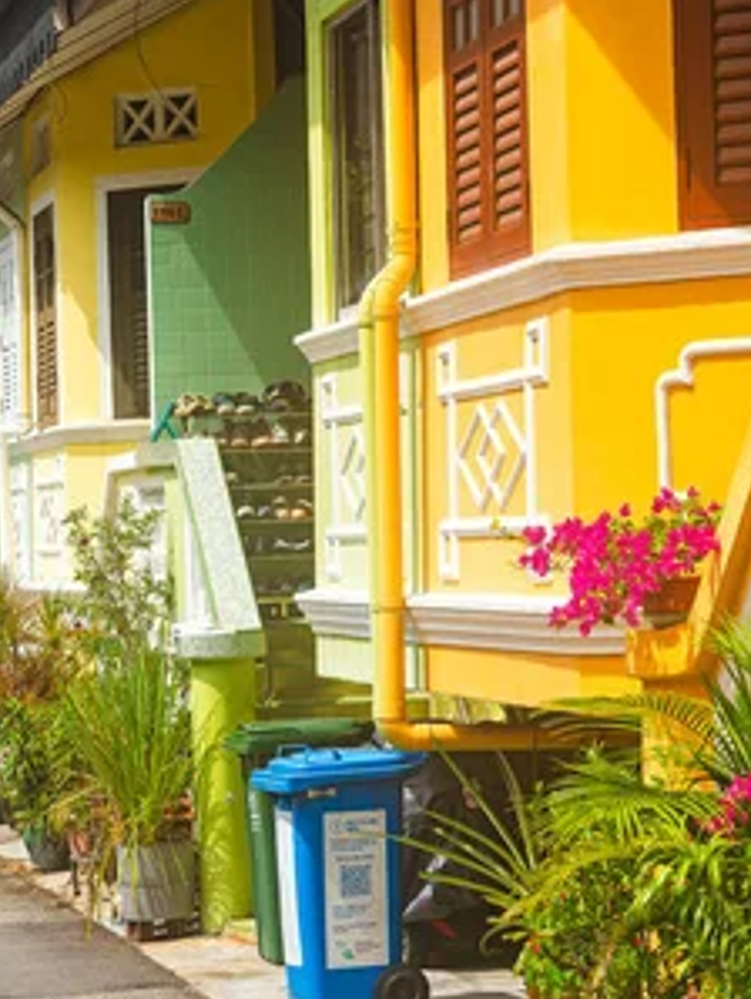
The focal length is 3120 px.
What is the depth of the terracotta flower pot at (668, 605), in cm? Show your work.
Edges: (645, 625), (699, 577)
Physical span ≈ 22.8 cm
Span in the image = √((699 − 645)² + (625 − 577)²) = 72 px
Depth = focal length × physical span ÷ span in the image = 3120 × 22.8 ÷ 72 = 988.0 cm
